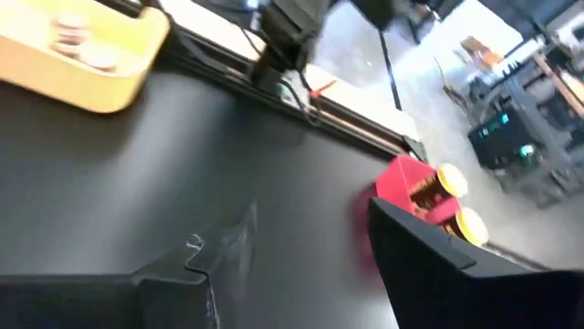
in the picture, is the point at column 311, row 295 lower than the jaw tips Yes.
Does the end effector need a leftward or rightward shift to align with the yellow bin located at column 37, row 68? The yellow bin located at column 37, row 68 is positioned to the gripper's left.
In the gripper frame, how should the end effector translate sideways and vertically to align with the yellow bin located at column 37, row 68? In the gripper's frame, pointing the fingers straight at the yellow bin located at column 37, row 68 calls for a shift of 10.0 in left and 1.6 in up.
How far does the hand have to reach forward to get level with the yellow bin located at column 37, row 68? The forward offset of the yellow bin located at column 37, row 68 from the gripper's fingertips along the gripper's pointing direction is 7.9 in.
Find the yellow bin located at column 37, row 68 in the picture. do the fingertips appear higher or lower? In the picture, the fingertips appear lower than the yellow bin located at column 37, row 68.
